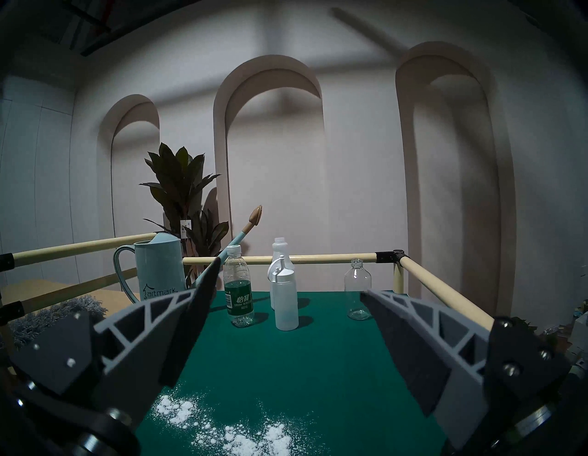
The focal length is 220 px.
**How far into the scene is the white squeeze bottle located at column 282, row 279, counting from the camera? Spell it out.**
four hundred sixty-five millimetres

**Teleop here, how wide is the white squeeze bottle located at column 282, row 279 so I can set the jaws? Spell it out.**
forty-nine millimetres

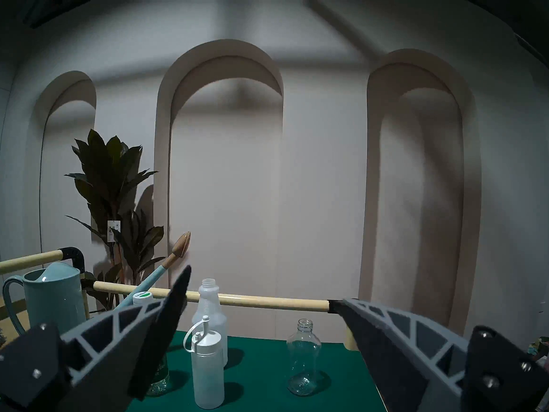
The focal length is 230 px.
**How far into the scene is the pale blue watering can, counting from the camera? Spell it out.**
three hundred forty-seven millimetres

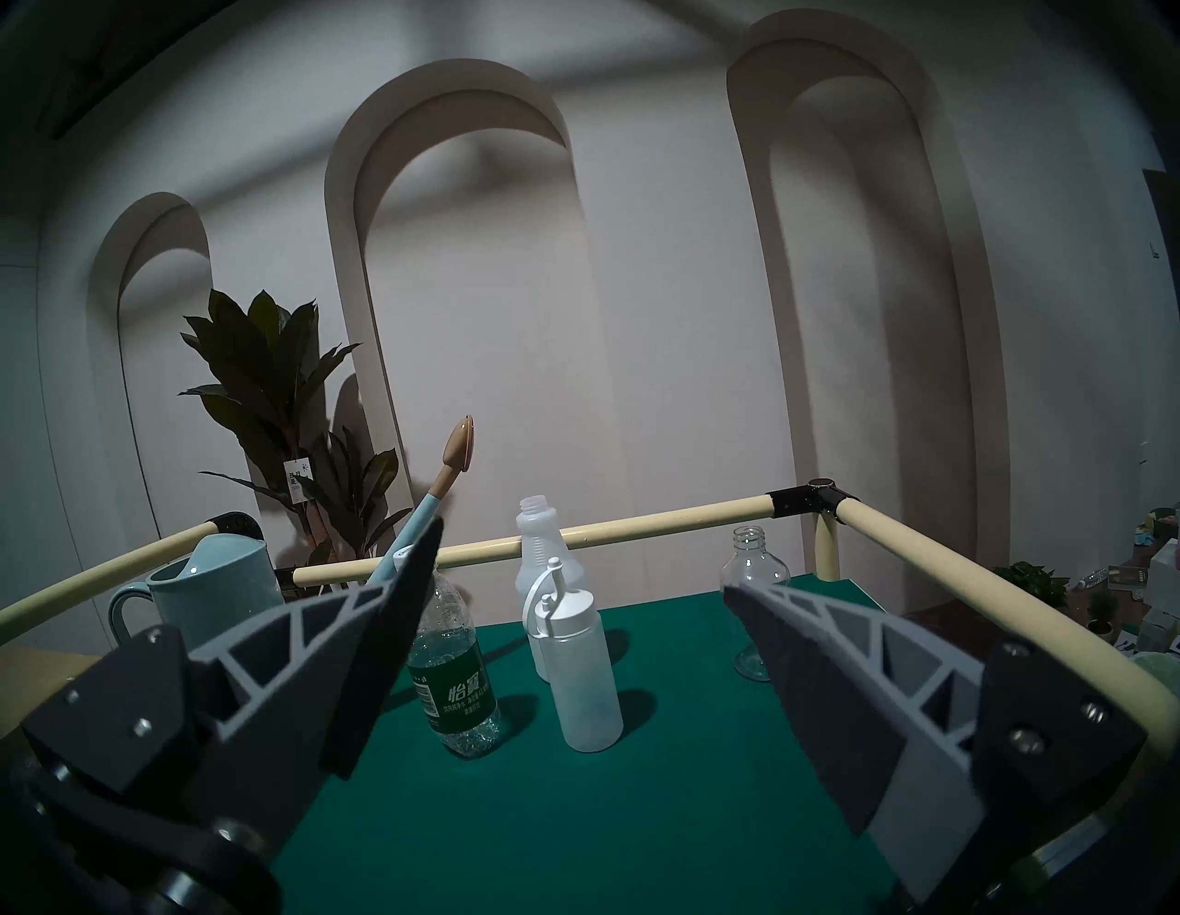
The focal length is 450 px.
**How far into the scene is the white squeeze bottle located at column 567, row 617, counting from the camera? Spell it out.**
three hundred twenty-nine millimetres

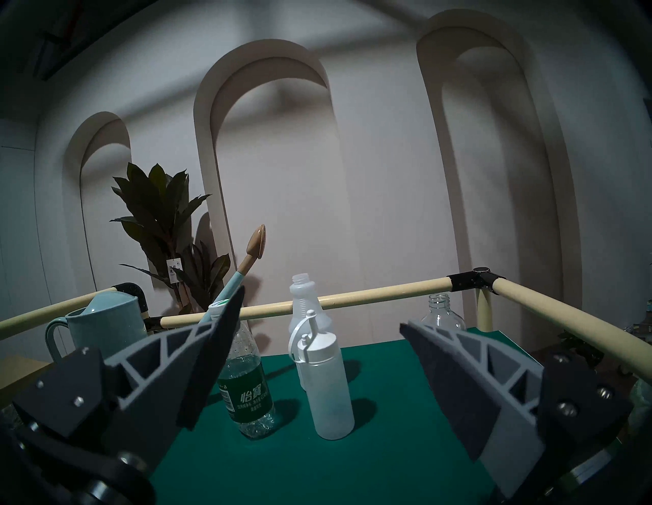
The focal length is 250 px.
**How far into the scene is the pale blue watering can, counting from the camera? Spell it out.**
two hundred ninety-four millimetres

